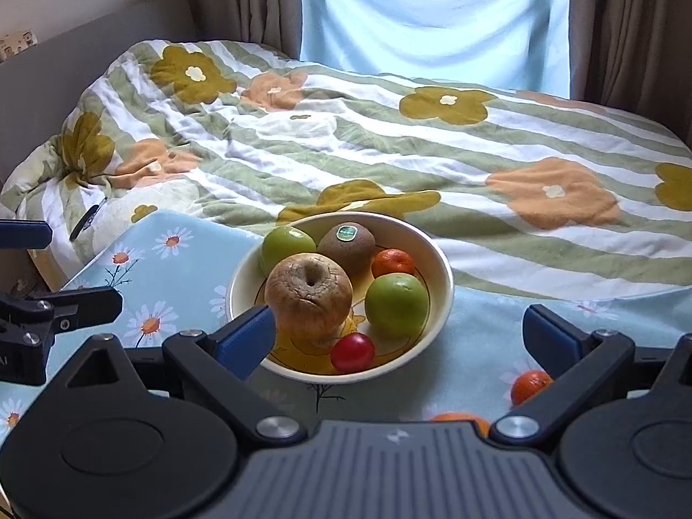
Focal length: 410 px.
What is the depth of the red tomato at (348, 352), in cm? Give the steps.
Actual span ~ 3.5 cm
Edges: (330, 356), (375, 348)
Span in the image = sqrt((375 - 330)**2 + (356 - 348)**2) = 46 px
Depth = focal length * actual span / span in the image = 410 * 3.5 / 46 = 31.2 cm
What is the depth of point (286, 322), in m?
0.298
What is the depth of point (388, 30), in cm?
155.5
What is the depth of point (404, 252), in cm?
37.8
